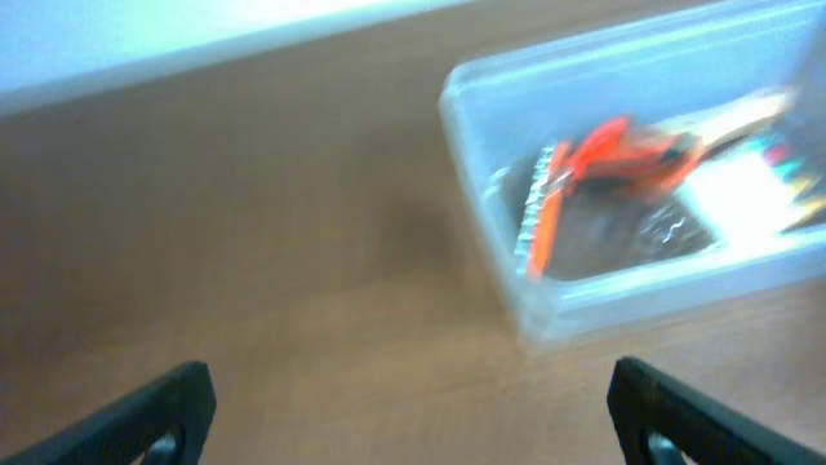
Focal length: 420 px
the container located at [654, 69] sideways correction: right by 18.9 centimetres
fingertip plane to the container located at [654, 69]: 27.9 centimetres
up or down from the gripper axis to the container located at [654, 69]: up
